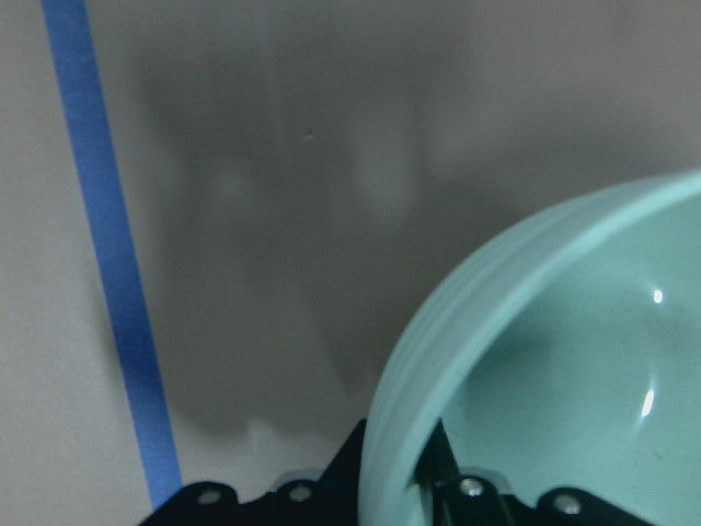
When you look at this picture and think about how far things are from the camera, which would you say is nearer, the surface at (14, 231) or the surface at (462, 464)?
I'd say the surface at (14, 231).

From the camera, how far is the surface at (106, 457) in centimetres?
That's 16.5 cm.

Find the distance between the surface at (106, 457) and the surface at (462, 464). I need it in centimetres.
~11.6 cm

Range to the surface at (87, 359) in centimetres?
Maybe 15.7 cm.

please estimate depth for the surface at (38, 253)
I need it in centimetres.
Close to 14.7 cm.

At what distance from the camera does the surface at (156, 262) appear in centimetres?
Around 15.4 cm.

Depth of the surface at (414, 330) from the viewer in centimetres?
Around 15.2 cm.

